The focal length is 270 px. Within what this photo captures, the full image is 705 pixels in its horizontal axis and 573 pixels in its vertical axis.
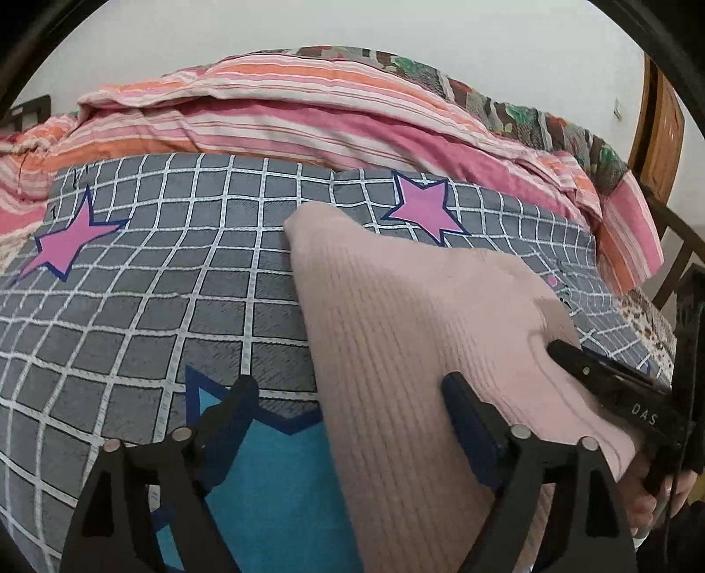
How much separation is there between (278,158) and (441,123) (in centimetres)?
23.2

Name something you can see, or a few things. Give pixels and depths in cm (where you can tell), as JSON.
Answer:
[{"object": "rumpled striped pink-and-orange quilt", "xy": [309, 115], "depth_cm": 28.1}, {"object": "blue star", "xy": [265, 467], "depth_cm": 9.8}, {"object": "pale pink ribbed knit garment", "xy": [414, 335], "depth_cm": 12.7}, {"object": "wooden chair", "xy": [681, 263]}]

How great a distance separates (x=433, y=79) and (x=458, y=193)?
0.944 ft

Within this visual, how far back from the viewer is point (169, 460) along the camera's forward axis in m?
0.05

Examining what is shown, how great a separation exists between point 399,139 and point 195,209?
27.2cm

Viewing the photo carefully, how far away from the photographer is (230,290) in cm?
18.8

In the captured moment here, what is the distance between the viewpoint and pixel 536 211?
1.143 ft

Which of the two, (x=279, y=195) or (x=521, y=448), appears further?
(x=279, y=195)

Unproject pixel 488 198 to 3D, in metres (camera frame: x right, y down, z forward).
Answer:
(0.203, -0.158, 0.335)

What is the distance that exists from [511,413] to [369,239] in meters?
0.15

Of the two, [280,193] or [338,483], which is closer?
[338,483]

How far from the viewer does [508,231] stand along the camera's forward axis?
349 mm

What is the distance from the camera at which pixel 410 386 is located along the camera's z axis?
0.357 ft

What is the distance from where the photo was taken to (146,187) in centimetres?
23.7

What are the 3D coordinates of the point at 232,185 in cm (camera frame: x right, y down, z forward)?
(-13.3, -13.8, 26.7)

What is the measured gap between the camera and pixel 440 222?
32.7cm

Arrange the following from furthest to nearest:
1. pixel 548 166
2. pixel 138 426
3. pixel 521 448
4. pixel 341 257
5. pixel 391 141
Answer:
pixel 548 166
pixel 391 141
pixel 341 257
pixel 138 426
pixel 521 448

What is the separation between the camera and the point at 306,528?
0.08 meters
